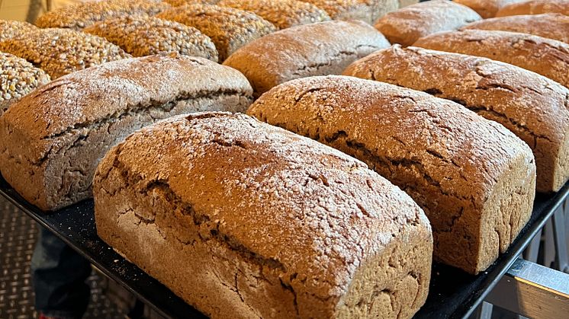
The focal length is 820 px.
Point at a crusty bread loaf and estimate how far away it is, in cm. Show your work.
Location: (304, 52)
Edge pixels: (225, 65), (382, 36)
Size in pixels = sqrt((382 - 225)**2 + (65 - 36)**2) = 160 px
Actual size ~ 20.0 cm
Distance = focal length * actual size / size in pixels = 820 * 20.0 / 160 = 102.5 cm
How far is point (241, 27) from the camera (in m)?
1.131
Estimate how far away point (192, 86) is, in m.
0.880
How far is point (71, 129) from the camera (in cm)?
79.9
